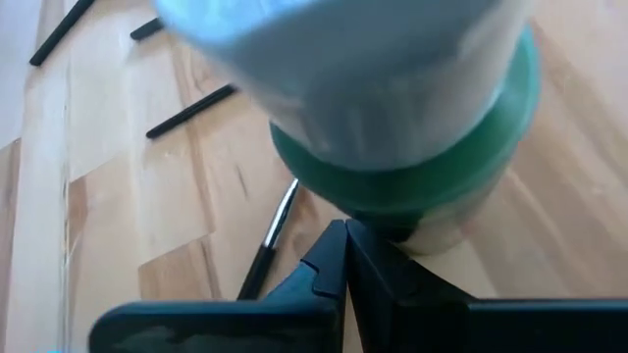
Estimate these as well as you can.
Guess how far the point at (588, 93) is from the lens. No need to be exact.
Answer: 0.12 metres
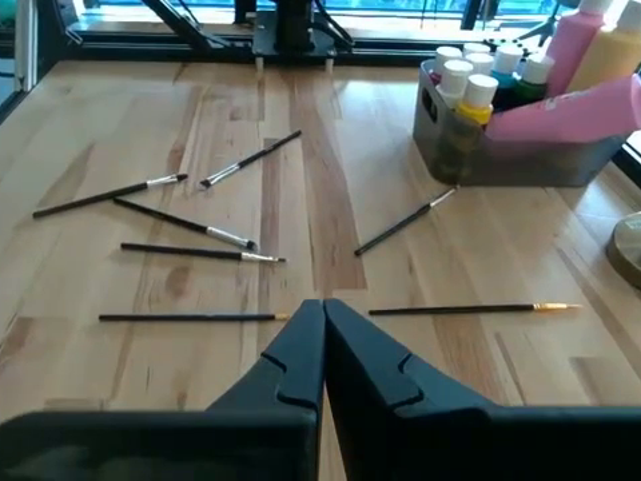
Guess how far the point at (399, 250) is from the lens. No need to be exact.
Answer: 0.39 metres
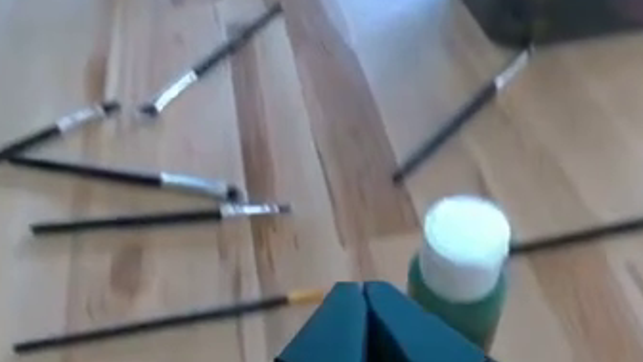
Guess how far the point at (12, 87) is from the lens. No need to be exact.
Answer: 0.43 metres
